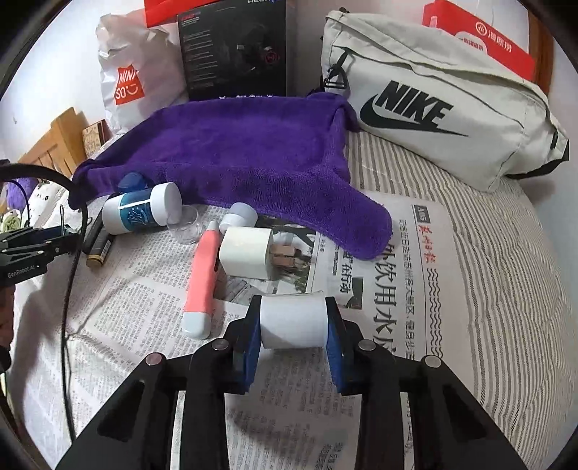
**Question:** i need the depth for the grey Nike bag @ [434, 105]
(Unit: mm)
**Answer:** 179 mm

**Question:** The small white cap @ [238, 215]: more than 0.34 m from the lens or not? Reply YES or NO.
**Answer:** NO

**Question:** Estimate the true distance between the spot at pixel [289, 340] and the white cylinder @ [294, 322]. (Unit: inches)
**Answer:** 0.4 in

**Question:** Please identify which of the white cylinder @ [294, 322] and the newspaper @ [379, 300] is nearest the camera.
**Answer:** The white cylinder

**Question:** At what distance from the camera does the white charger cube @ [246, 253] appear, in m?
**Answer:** 0.125 m

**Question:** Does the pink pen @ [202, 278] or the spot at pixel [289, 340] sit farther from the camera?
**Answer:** The pink pen @ [202, 278]

